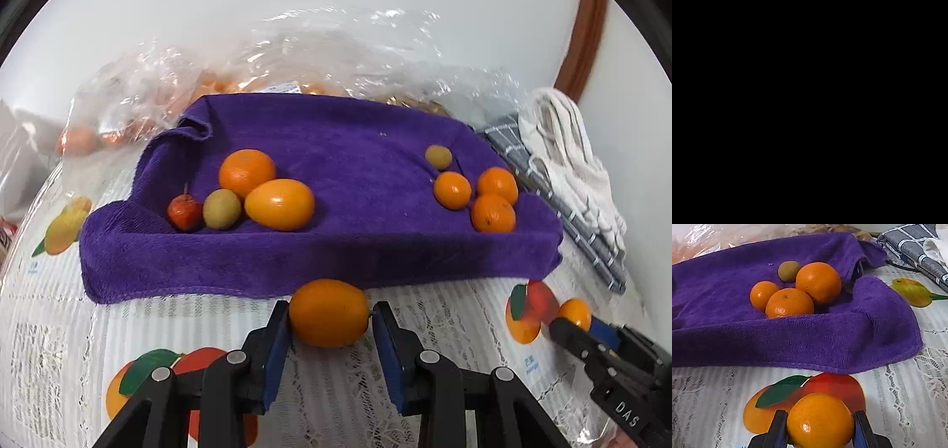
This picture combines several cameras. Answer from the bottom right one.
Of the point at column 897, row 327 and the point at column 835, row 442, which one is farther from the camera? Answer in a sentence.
In terms of distance to the camera, between the point at column 835, row 442 and the point at column 897, row 327 the larger belongs to the point at column 897, row 327.

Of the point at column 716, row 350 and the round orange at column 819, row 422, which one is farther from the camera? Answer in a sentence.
In terms of distance to the camera, between the round orange at column 819, row 422 and the point at column 716, row 350 the larger belongs to the point at column 716, row 350.

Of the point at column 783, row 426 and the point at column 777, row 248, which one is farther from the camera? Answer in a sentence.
In terms of distance to the camera, between the point at column 777, row 248 and the point at column 783, row 426 the larger belongs to the point at column 777, row 248.

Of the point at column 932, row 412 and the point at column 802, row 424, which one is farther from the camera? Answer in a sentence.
In terms of distance to the camera, between the point at column 802, row 424 and the point at column 932, row 412 the larger belongs to the point at column 932, row 412.

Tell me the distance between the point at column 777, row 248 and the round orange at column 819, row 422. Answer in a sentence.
The direct distance between the point at column 777, row 248 and the round orange at column 819, row 422 works out to 28 cm.

